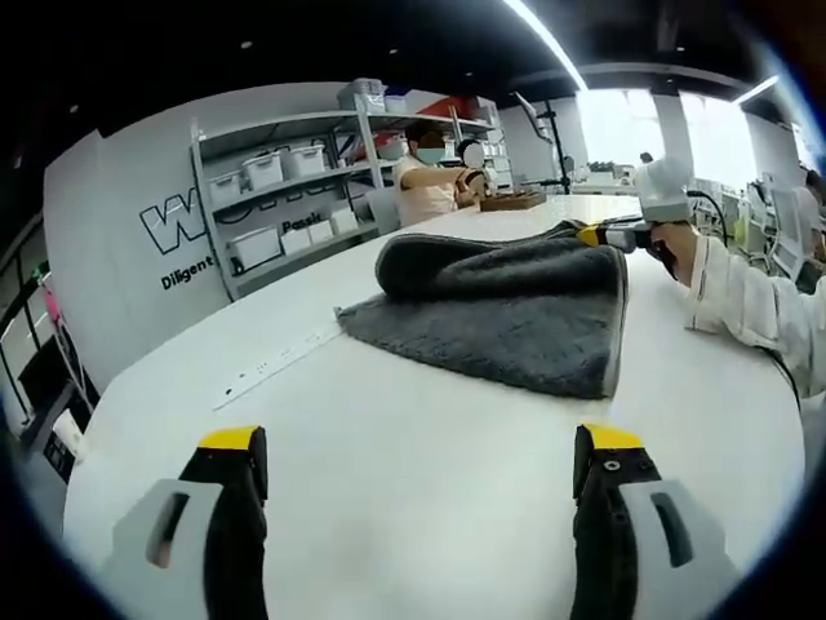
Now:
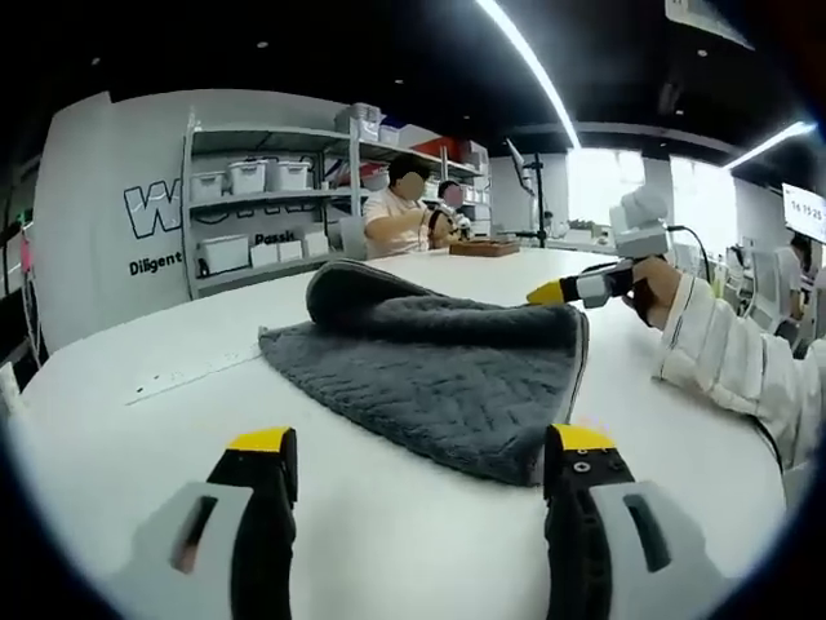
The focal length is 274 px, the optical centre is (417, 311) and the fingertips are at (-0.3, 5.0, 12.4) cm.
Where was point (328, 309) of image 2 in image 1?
[399, 279]
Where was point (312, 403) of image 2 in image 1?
[411, 363]
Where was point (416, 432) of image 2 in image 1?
[510, 368]
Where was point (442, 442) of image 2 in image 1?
[531, 373]
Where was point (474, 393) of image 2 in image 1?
[545, 333]
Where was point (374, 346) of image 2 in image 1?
[449, 306]
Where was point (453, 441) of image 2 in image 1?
[539, 371]
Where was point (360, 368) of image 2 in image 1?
[445, 326]
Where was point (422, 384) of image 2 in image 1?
[502, 331]
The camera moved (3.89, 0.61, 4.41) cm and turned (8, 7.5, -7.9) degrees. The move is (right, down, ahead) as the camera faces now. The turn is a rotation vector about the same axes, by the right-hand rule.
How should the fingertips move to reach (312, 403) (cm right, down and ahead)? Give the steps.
Match in image 1: (411, 363)
Lens distortion: too large to triangulate
Depth by eye ≈ 21.2 cm
Right of the camera ≈ -9.0 cm
Down from the camera ≈ 7.9 cm
Offset = (right, down, depth) − fingertips = (-9.0, 7.9, 21.2) − (-0.3, 5.0, 12.4) = (-8.7, 2.9, 8.8) cm
Between the fingers? no
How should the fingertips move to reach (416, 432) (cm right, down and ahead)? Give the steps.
Match in image 1: (510, 368)
Lens distortion: too large to triangulate
Depth by eye ≈ 16.5 cm
Right of the camera ≈ -0.1 cm
Down from the camera ≈ 7.8 cm
Offset = (right, down, depth) − fingertips = (-0.1, 7.8, 16.5) − (-0.3, 5.0, 12.4) = (0.2, 2.8, 4.1) cm
Between the fingers? no
